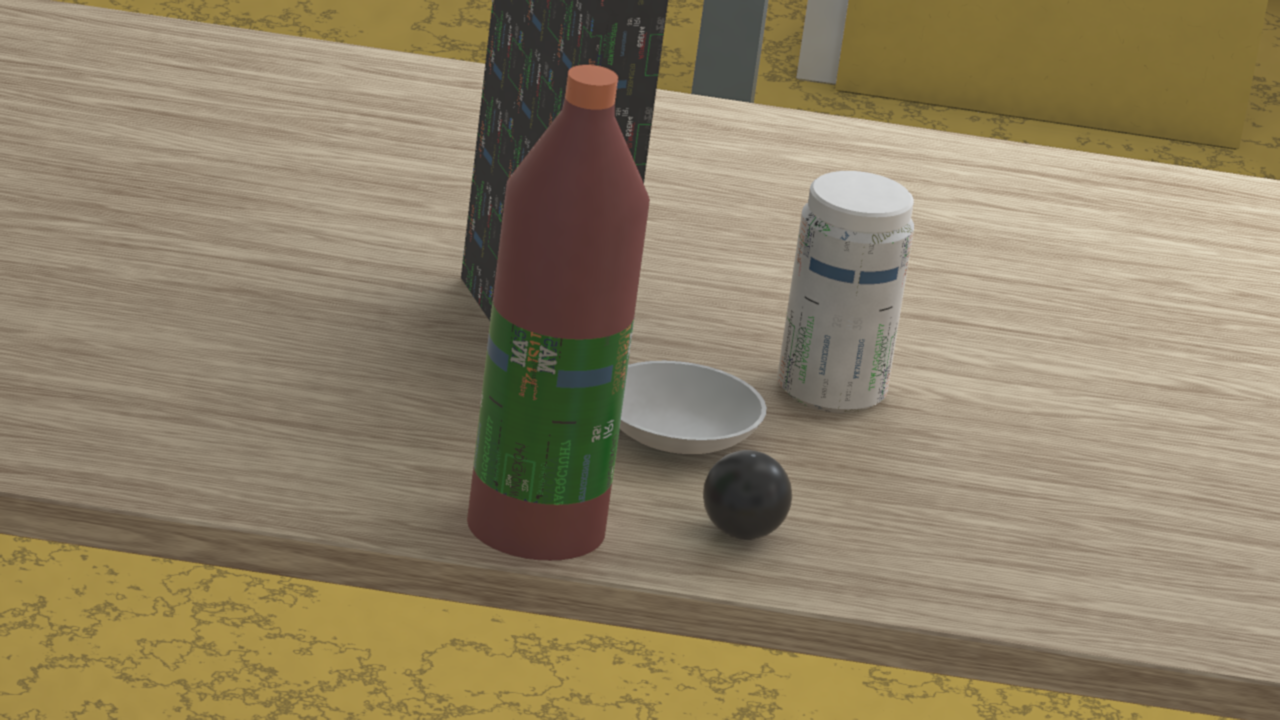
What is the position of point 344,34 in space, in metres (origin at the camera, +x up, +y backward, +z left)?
(0.390, -5.566, 0.354)

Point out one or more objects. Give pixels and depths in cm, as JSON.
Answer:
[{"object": "bowl", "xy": [688, 407], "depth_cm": 309.1}, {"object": "bottle", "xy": [560, 333], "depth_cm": 282.0}]

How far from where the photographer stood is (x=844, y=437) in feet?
10.140

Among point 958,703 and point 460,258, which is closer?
point 460,258

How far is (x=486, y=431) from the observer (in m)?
2.876

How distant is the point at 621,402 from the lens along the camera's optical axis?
287.7cm

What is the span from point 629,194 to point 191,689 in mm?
1488

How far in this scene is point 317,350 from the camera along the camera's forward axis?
122.50 inches

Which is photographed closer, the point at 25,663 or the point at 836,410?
the point at 836,410

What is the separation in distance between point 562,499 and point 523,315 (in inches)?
4.96

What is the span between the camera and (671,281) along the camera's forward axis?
3273 millimetres

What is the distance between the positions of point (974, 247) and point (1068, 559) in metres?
0.462

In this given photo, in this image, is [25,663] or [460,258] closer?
[460,258]

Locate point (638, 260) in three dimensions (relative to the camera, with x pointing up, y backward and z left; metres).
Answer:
(0.061, -2.830, 0.001)

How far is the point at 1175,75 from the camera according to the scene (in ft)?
18.173

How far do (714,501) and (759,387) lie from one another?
23.3cm

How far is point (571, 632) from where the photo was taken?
4354mm

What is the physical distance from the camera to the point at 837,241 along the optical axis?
3.061m
